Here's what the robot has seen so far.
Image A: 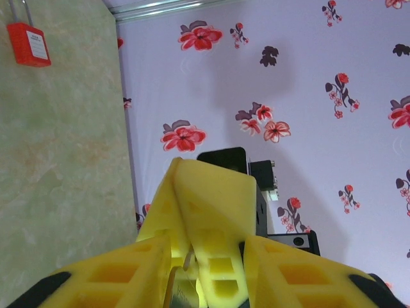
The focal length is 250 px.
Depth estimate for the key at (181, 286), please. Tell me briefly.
9.6 cm or so.
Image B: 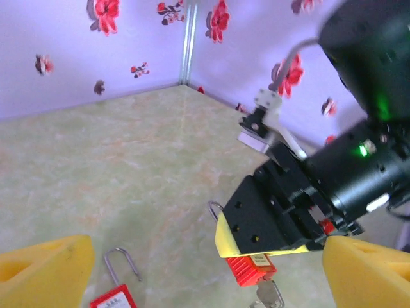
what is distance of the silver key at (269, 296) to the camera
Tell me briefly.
19.3 cm from the camera.
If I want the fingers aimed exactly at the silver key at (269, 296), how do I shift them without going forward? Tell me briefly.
Jog 4.8 cm right and 11.8 cm down.
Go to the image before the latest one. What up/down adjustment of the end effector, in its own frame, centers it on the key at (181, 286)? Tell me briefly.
You need 1.8 cm down.
